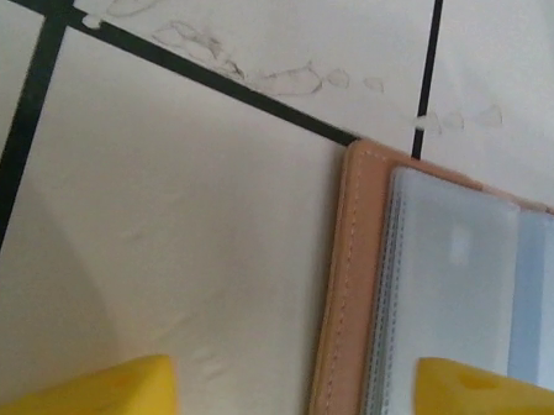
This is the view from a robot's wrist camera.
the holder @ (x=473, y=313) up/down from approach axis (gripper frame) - Down 2.0 cm
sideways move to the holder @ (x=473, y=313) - Right 5.4 cm
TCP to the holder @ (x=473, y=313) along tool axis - 4.5 cm
